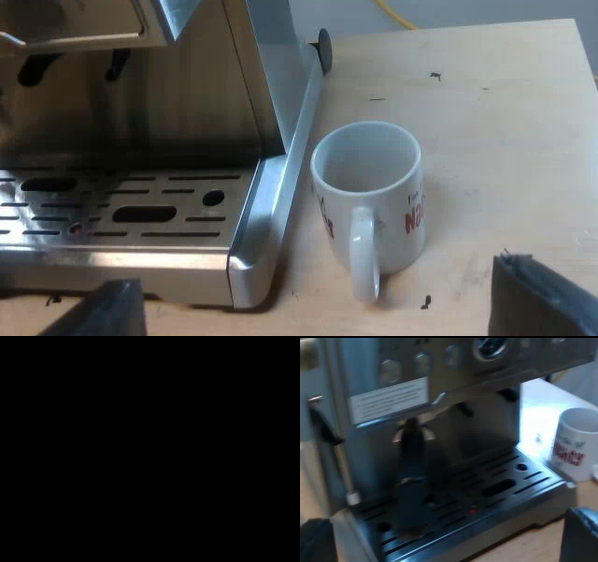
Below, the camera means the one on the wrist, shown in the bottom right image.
Question: Judging from the image, how far is the mug near (581,444) from the espresso machine near (438,368)?
Answer: approx. 0.327 m

Question: need distance pixel (573,471) to pixel (588,494)
Answer: approx. 0.042 m

Question: From the camera, how far is the espresso machine near (438,368)?
Answer: approx. 0.324 m

Question: closer one? the mug near (581,444) / pixel (482,534)
Answer: pixel (482,534)

Question: Is pixel (573,471) nearer the camera than pixel (350,478), or is it the reverse?
Answer: pixel (350,478)

Question: Any idea how far pixel (399,525) is from pixel (350,478)?
Answer: approx. 0.182 m

Question: Depth to pixel (399,525), please.
Answer: approx. 0.270 m

Question: How much distance separates the camera from pixel (541,466)?
Answer: approx. 0.550 m

